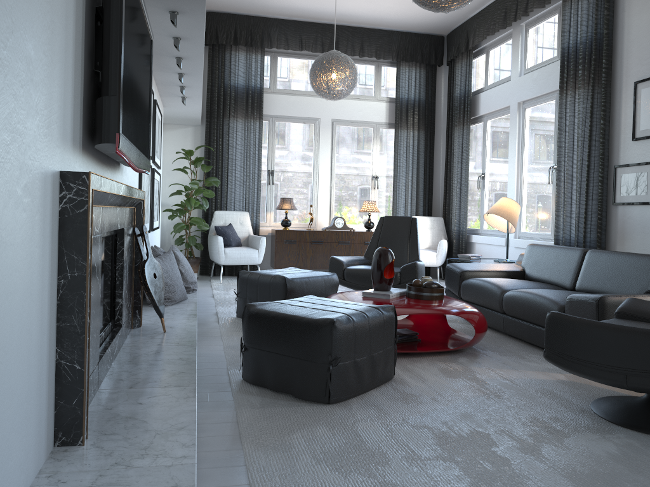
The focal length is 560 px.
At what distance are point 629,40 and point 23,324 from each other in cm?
482

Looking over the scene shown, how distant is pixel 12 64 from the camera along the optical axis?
3.73 feet

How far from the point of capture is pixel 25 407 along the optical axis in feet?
4.21

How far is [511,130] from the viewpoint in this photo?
20.3 feet

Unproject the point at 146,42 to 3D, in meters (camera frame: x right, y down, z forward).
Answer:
(-0.84, -0.83, 2.63)

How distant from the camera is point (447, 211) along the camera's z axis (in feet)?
24.5

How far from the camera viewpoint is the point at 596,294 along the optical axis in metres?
3.03

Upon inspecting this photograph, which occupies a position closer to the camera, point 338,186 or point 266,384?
point 266,384

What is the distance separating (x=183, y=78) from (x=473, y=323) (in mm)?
2850

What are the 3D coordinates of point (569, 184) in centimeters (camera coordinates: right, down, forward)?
(219, -32, 503)

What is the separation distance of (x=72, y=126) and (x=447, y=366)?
7.37ft

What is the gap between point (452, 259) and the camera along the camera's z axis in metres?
5.50

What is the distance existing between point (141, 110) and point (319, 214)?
199 inches

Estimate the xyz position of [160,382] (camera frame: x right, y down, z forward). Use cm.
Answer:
(-64, 62, 217)

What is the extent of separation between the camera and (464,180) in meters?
7.05

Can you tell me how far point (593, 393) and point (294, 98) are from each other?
5.55 meters

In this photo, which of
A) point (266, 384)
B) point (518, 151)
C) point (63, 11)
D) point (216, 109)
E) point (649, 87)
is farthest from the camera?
point (216, 109)

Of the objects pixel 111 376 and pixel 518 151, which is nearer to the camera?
pixel 111 376

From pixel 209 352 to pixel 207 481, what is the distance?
1.57m

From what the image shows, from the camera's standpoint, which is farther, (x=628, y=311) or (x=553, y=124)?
(x=553, y=124)

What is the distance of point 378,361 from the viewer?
8.66 feet

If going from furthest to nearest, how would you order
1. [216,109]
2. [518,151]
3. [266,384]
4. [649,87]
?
[216,109] → [518,151] → [649,87] → [266,384]

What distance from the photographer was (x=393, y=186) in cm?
755
